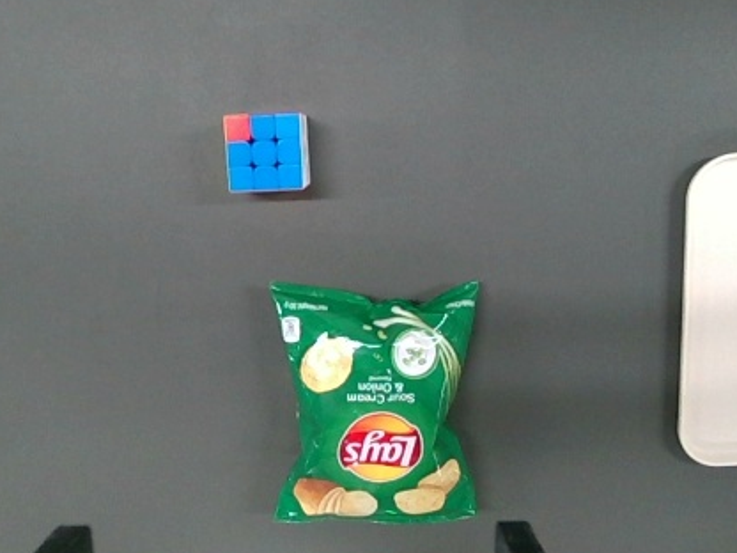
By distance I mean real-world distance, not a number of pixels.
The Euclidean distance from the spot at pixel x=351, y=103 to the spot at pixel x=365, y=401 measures 23.2 cm.
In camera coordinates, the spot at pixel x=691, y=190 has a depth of 55.0 cm.
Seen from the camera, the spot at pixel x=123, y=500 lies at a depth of 59.5 cm.
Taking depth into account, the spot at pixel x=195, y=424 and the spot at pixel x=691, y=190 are 44.9 cm apart.
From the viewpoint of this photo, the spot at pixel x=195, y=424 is 58.6 cm away.
